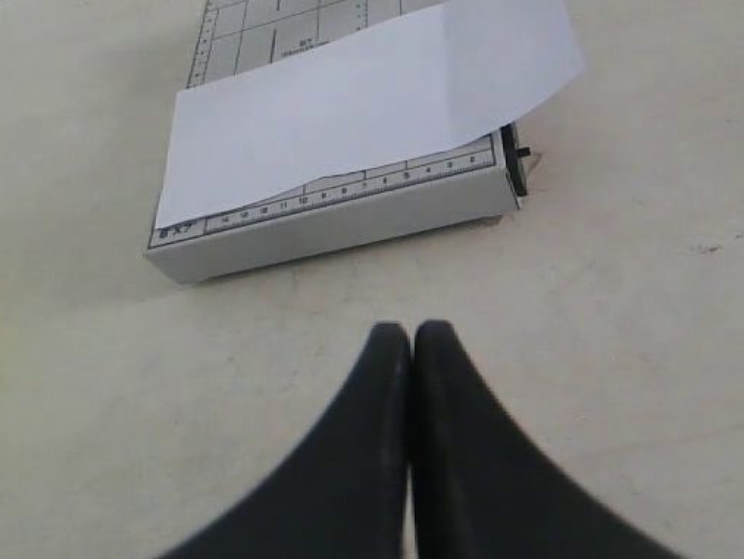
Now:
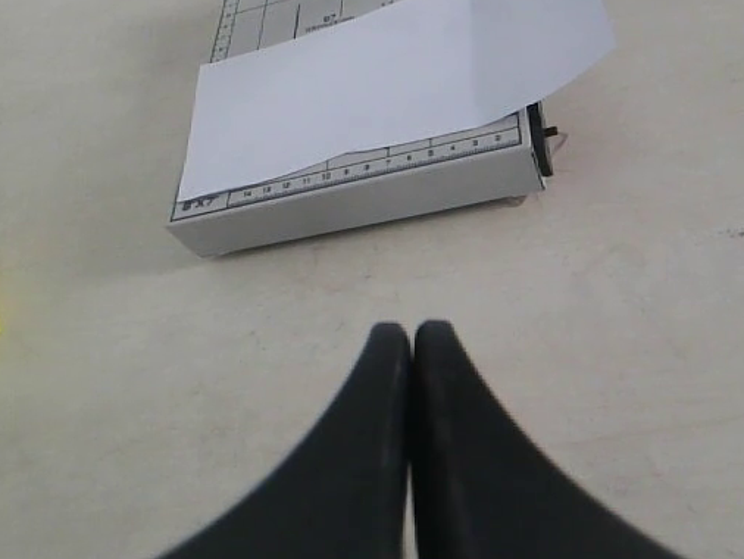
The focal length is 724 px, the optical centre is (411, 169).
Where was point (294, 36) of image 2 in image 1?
[271, 61]
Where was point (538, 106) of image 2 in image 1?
[511, 127]
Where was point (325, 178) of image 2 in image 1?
[302, 203]
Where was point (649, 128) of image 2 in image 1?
[621, 147]
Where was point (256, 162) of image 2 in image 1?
[233, 188]
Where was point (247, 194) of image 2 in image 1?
[225, 220]
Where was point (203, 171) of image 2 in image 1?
[179, 197]
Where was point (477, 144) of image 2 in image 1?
[452, 166]
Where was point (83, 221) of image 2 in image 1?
[60, 250]
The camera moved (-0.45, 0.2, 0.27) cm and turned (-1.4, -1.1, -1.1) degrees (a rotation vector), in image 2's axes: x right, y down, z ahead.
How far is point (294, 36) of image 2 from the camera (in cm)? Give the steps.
In image 1: (271, 61)
Lens distortion: small
Without the rotation = (271, 61) rotated by (1.4, 1.1, 1.1) degrees = (287, 41)
Shift in x = 287 - 294 = -7 px, too small to triangulate
Depth ≈ 40.6 cm
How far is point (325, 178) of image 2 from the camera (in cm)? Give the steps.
In image 1: (302, 203)
Lens distortion: small
Without the rotation = (302, 203) rotated by (1.4, 1.1, 1.1) degrees = (316, 183)
Shift in x = 316 - 325 = -9 px, too small to triangulate
Depth ≈ 32.9 cm
